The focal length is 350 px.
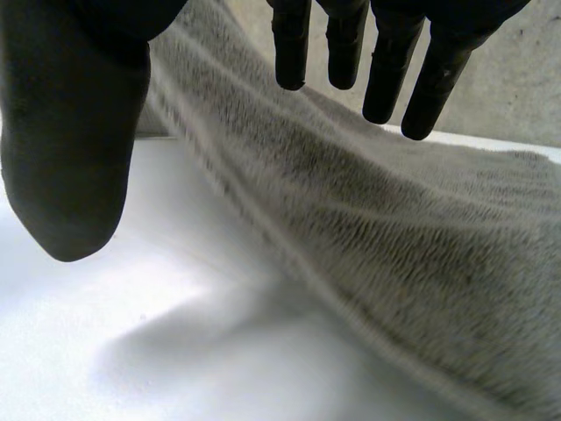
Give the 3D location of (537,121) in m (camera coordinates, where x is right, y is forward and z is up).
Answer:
(0.384, 0.504, 0.127)

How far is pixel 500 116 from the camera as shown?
53.2 cm

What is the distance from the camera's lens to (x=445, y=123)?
585 mm

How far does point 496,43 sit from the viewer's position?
1.671 ft

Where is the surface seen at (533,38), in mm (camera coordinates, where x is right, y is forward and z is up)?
(360, 482, 239)

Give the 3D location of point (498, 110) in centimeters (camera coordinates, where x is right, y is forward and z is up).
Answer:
(34.3, 53.2, 15.0)

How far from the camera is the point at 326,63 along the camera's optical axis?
69.6cm

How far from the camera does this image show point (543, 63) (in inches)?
19.00

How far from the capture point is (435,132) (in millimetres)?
596

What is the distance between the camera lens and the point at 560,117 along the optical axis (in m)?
0.487

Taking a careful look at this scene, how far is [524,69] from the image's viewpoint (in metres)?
0.497

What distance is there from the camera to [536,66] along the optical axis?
1.602 feet
